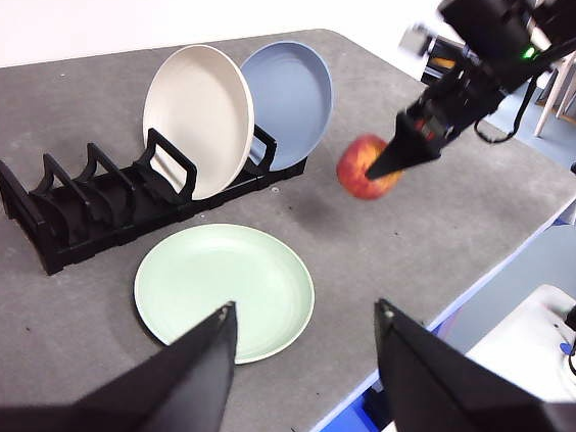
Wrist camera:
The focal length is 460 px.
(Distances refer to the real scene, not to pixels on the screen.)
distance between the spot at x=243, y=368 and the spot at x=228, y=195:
26.6cm
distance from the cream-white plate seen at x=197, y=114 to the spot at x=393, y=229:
33.3cm
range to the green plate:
54.8cm
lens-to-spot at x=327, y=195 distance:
73.3cm
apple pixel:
x=364, y=165
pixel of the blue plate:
x=289, y=98
